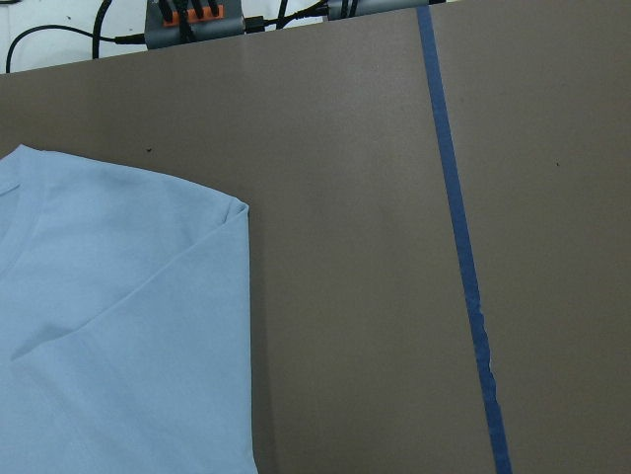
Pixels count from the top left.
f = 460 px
Prompt: Estimate the distance from the camera to point (545,149).
Response: ~32.9 centimetres

Prompt: Estimate the distance from the camera to point (131,139).
Response: ~34.2 centimetres

Prompt: Estimate the distance from the camera to point (410,346).
Response: ~31.3 centimetres

Prompt: Estimate the distance from the camera to point (494,300).
Response: ~31.5 centimetres

